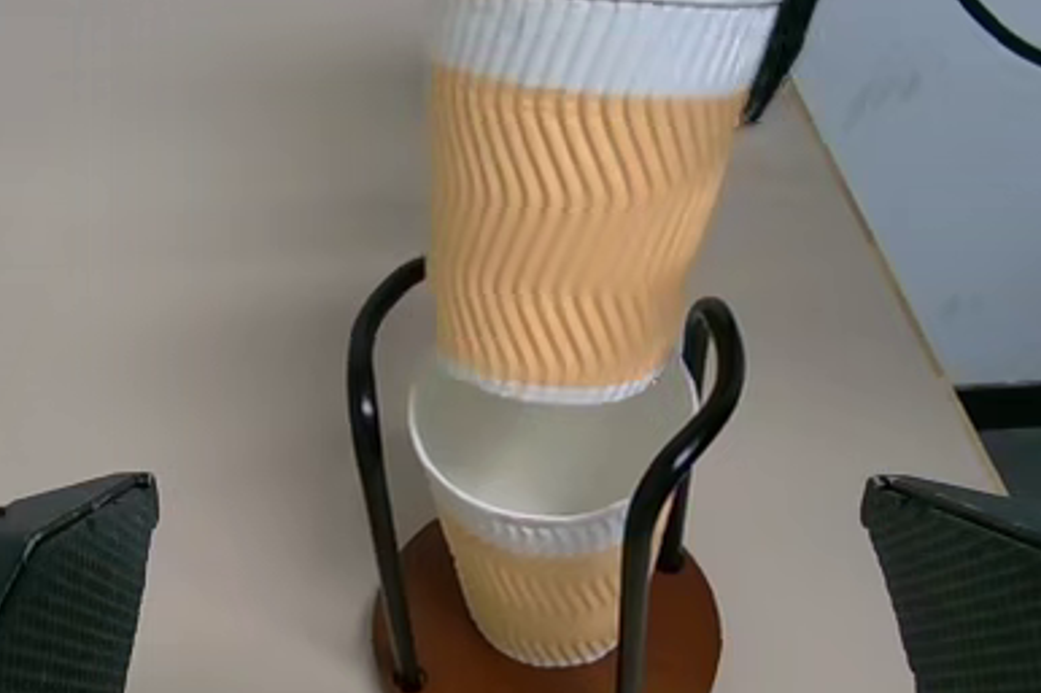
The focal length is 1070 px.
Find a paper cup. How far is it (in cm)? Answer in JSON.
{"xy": [589, 74], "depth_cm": 19.0}
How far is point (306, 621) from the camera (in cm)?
34.7
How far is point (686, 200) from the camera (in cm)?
21.0
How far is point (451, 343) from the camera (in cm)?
24.4
